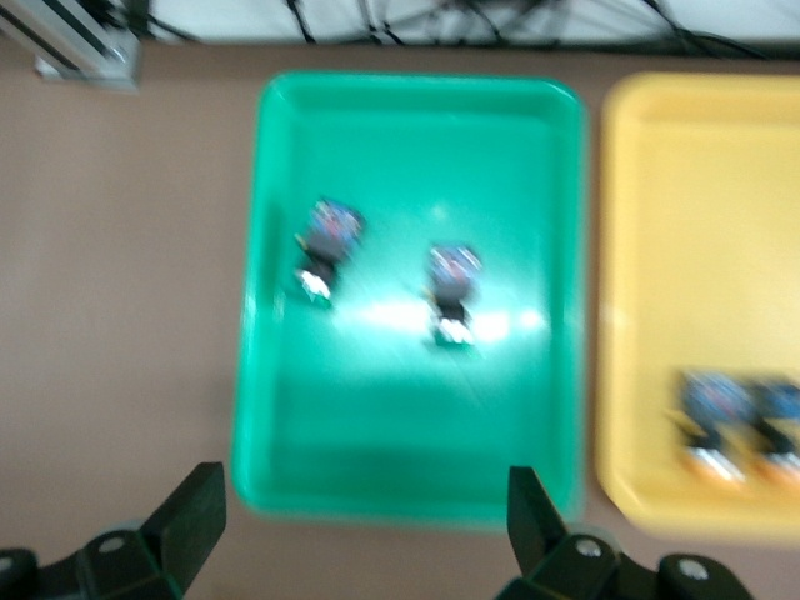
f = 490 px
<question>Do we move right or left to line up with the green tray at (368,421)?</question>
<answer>left</answer>
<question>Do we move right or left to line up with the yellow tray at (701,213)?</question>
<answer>right</answer>
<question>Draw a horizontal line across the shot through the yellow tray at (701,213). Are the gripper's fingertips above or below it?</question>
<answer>Below.</answer>
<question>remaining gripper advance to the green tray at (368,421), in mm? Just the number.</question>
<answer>206</answer>
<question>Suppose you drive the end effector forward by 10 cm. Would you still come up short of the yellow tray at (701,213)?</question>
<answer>Yes.</answer>
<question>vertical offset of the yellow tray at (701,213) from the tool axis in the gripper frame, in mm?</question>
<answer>up by 104</answer>
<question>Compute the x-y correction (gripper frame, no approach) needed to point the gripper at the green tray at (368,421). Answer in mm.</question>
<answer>left by 14 / down by 57</answer>
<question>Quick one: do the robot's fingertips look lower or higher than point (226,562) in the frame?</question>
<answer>Higher.</answer>
